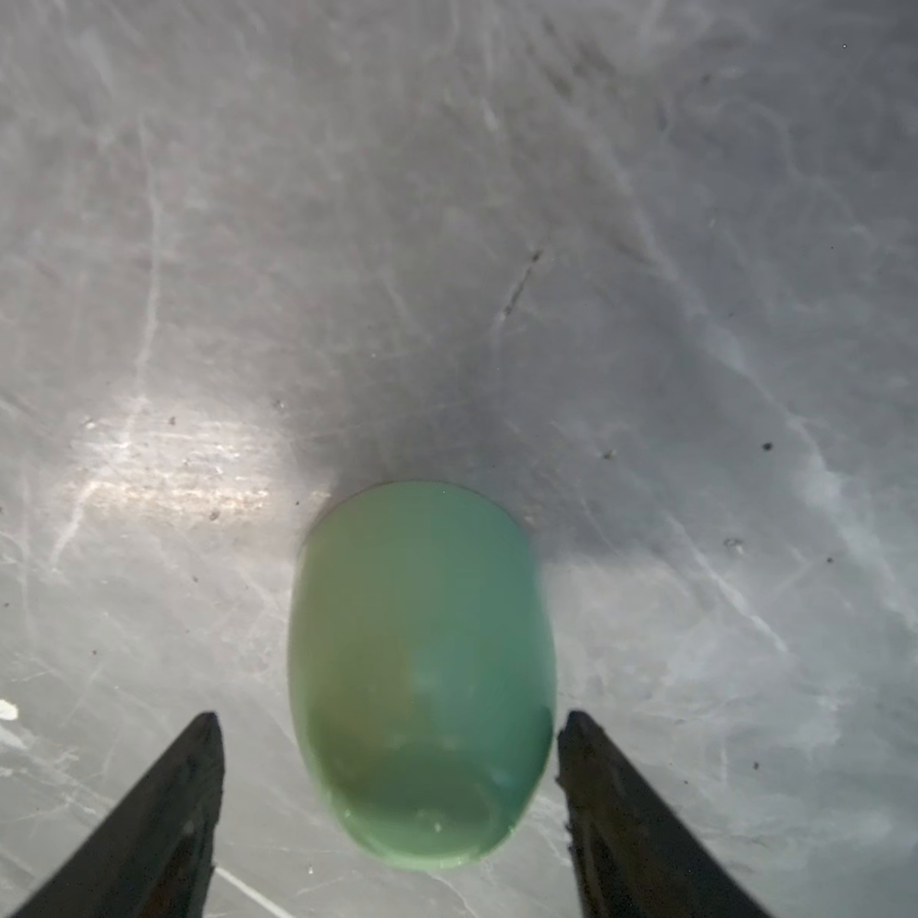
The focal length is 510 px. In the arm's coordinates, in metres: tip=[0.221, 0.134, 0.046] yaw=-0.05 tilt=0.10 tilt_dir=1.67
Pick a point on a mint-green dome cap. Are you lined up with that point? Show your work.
Mint-green dome cap: at (423, 675)
Going straight down, the gripper lands at: (393, 742)
Error right in the image ≈ 0.005 m
Error up in the image ≈ 0.016 m
Image right, in the arm's axes = (cos(yaw), sin(yaw)) = (cos(-0.05), sin(-0.05)) = (0.999, -0.050)
Image up, in the arm's axes = (-sin(yaw), cos(yaw)) = (0.050, 0.999)
Move = error right · image right + error up · image up = 0.005 · (0.999, -0.050) + 0.016 · (0.050, 0.999) = (0.006, 0.016) m
New position = tip + move = (0.221, 0.134) + (0.006, 0.016) = (0.227, 0.150) m
Distance to move = √(0.006² + 0.016²) = 0.017 m
Lined up (within 0.02 m)? 0.017 < 0.02, so yes
